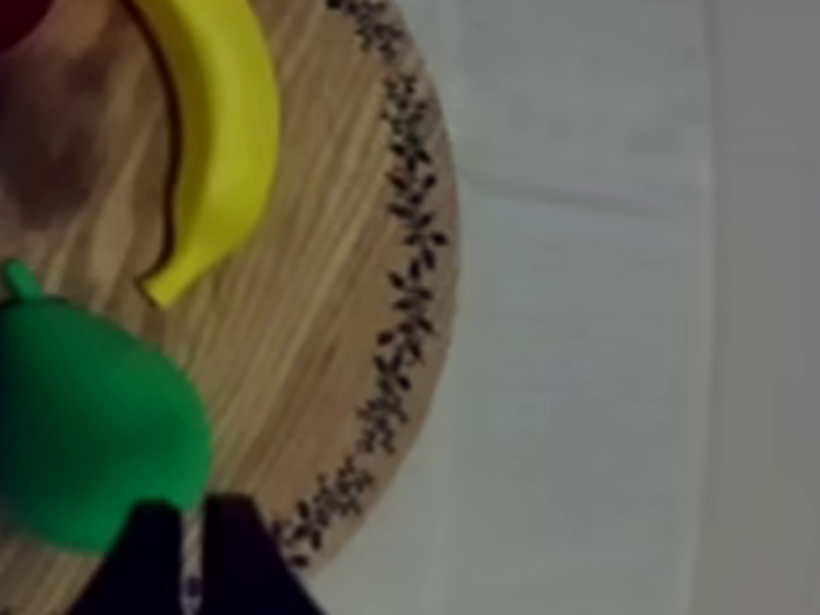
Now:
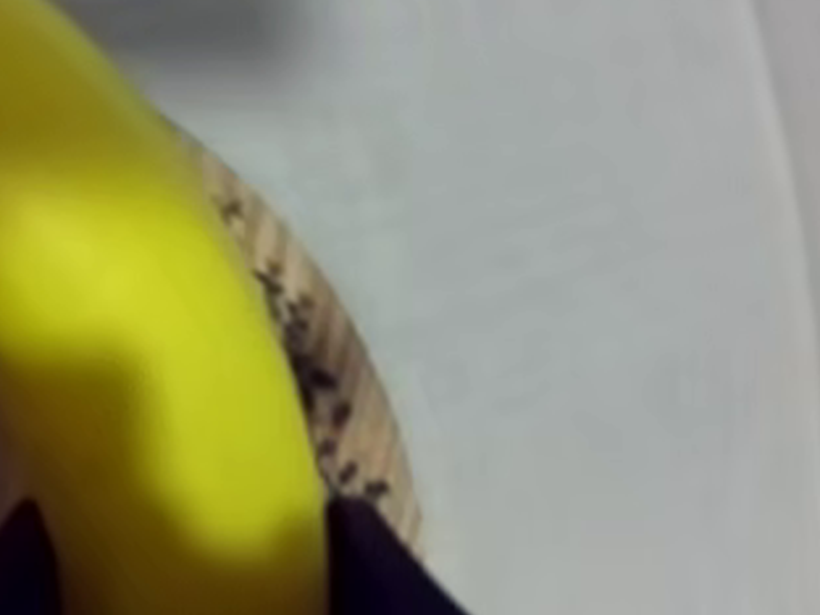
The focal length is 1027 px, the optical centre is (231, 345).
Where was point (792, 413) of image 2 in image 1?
[685, 355]
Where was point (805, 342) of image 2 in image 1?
[701, 311]
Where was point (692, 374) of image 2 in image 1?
[626, 287]
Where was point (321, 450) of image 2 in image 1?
[414, 200]
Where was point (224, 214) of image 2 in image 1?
[395, 37]
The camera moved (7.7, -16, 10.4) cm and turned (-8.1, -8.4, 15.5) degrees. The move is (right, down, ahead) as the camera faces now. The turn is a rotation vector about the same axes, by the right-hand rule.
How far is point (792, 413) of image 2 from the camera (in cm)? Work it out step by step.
In image 1: (685, 355)
Lens distortion: too large to triangulate
Depth by eye ≈ 34.4 cm
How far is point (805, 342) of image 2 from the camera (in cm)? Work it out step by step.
In image 1: (701, 311)
Lens distortion: too large to triangulate
Depth by eye ≈ 34.6 cm
